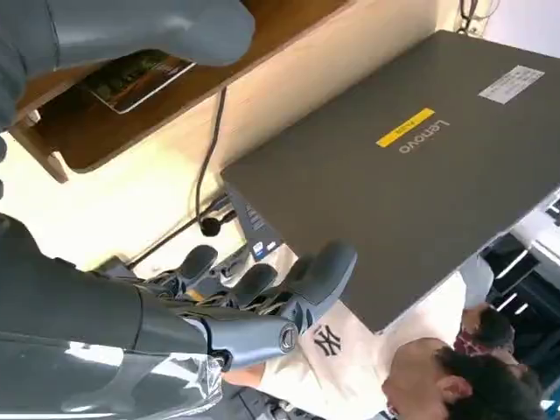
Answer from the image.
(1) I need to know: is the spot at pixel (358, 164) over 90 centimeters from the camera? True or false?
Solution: false
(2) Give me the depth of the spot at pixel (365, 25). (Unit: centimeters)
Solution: 42.9 centimeters
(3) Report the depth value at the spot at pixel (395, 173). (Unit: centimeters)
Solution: 36.7 centimeters
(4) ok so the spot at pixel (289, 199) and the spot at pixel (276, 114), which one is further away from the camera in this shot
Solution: the spot at pixel (276, 114)
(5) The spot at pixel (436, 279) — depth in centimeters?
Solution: 28.8 centimeters
